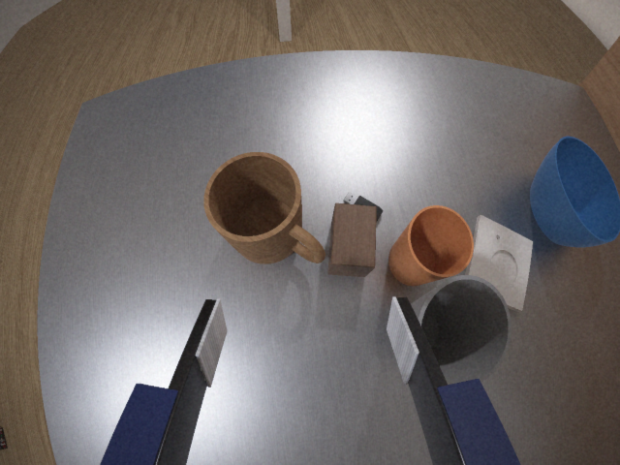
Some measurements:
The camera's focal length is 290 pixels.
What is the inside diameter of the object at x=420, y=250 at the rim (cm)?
6
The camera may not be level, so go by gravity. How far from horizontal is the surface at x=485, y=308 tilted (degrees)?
84
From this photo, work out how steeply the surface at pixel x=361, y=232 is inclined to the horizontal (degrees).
0
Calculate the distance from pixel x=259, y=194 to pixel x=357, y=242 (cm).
12
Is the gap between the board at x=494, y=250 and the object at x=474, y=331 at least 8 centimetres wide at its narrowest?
no
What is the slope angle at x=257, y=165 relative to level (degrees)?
90
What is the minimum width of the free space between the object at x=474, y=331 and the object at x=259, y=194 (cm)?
8
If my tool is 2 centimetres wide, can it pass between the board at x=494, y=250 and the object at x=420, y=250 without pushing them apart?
yes
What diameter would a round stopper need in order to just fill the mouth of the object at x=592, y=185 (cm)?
14
